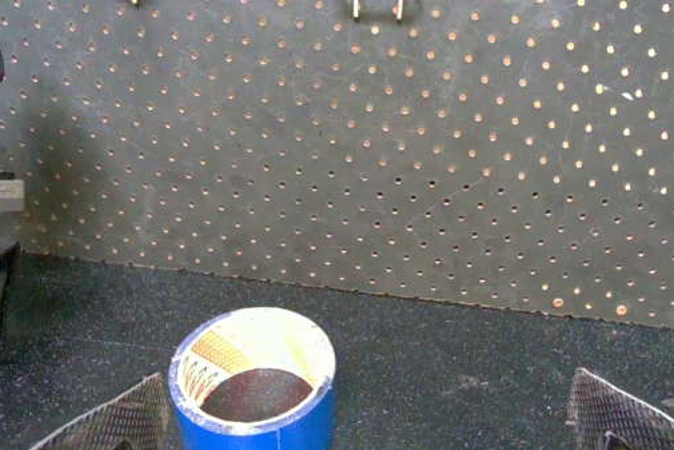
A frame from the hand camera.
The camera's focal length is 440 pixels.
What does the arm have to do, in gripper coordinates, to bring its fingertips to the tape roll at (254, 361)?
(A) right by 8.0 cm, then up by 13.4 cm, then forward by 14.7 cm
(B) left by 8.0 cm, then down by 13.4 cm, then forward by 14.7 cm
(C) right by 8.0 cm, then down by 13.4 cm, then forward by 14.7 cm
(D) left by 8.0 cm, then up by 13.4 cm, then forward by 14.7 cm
B
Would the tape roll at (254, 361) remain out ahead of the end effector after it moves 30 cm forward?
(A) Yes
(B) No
B
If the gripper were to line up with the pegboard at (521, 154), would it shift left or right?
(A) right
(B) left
A
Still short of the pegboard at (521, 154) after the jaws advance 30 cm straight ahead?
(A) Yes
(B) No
B
